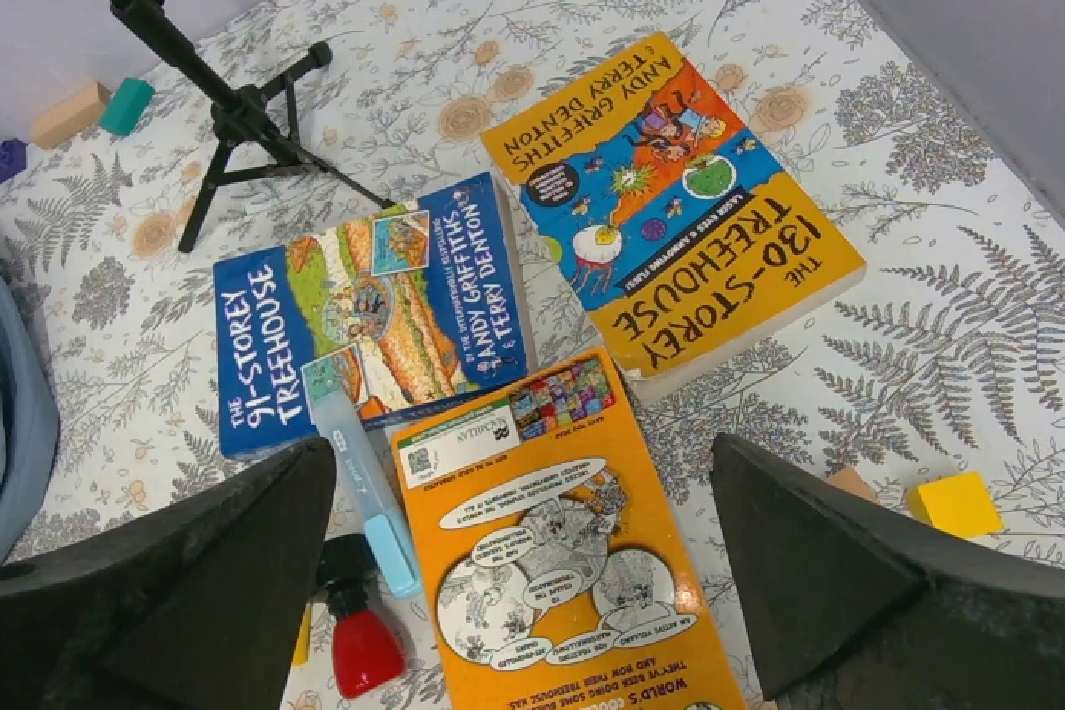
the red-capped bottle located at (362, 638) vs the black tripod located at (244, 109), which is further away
The farther one is the black tripod.

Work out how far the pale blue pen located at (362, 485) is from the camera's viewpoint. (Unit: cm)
Somewhere near 35.5 cm.

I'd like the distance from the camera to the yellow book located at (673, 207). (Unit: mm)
Maybe 361 mm.

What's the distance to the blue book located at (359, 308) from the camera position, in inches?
15.6 in.

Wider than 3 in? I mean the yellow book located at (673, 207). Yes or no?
Yes

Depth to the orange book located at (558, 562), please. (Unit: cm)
The depth is 31.7 cm.

